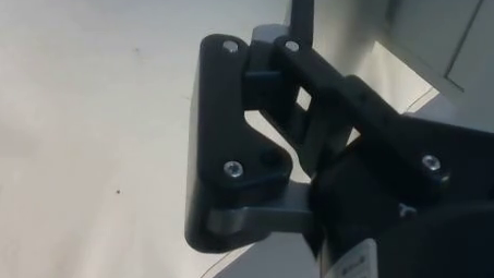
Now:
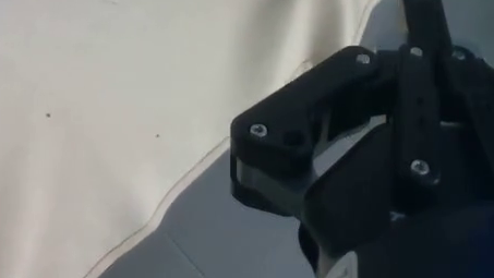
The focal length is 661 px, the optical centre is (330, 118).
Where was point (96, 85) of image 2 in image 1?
[162, 169]
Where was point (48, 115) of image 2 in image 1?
[118, 192]
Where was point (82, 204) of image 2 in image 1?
out of view
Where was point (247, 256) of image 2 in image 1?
out of view
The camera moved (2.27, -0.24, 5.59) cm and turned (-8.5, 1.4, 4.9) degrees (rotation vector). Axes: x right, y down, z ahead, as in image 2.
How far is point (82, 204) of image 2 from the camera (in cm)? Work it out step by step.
In image 1: out of view, so can't triangulate
Depth by eye ≈ 60.0 cm
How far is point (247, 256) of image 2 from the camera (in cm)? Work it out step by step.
In image 1: out of view, so can't triangulate
Depth by eye ≈ 133.7 cm
